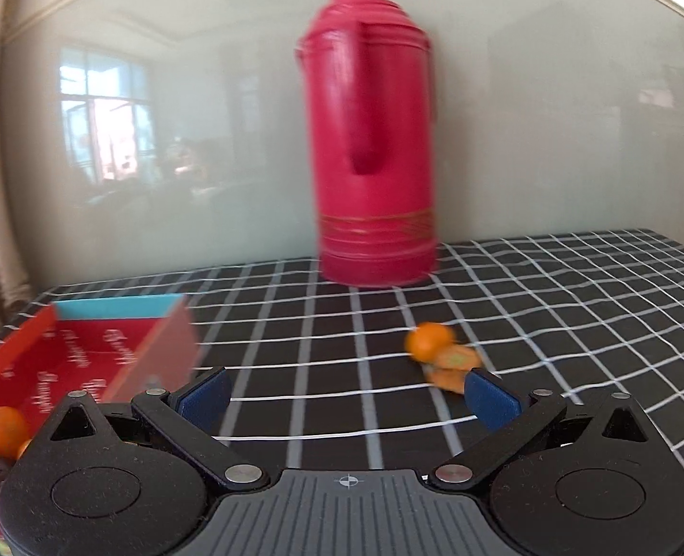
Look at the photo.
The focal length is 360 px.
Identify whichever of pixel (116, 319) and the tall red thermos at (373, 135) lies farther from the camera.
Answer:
The tall red thermos at (373, 135), by depth.
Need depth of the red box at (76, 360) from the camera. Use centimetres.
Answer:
27.2 cm.
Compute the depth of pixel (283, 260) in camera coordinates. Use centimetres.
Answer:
Somewhere near 49.0 cm.
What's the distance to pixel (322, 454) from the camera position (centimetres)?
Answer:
It's 18.5 cm away.
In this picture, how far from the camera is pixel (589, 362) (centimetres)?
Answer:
About 22.0 cm from the camera.
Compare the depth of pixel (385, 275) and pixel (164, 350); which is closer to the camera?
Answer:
Going with pixel (164, 350).
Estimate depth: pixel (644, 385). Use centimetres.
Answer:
The depth is 18.2 cm.
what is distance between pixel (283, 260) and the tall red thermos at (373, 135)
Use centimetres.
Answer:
It comes to 23.3 cm.
